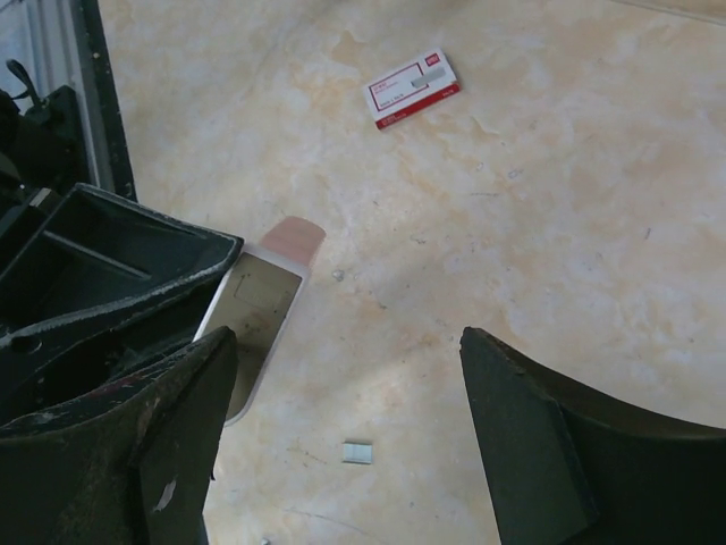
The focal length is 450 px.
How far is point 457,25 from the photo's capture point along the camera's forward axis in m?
0.352

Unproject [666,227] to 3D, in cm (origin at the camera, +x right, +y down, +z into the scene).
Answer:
(18.6, -3.0, 26.9)

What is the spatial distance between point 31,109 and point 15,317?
476 millimetres

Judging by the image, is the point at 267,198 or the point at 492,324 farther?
the point at 267,198

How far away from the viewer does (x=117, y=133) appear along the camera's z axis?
1.538 ft

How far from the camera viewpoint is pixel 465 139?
1.074ft

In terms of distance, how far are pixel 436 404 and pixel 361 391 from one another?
5.3 centimetres

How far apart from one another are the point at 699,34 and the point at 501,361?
1.028 feet

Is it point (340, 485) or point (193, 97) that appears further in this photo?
point (193, 97)

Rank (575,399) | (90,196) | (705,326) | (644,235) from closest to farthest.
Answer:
(575,399), (90,196), (705,326), (644,235)

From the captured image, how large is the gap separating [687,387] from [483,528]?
14.2 cm

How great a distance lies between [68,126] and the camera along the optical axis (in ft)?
1.571

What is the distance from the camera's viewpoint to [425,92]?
333 millimetres

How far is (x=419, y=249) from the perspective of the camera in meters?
0.320

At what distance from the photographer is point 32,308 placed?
0.543 ft

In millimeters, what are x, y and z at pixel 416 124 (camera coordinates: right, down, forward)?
(42, -118, 344)

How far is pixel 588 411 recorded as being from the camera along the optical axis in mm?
79
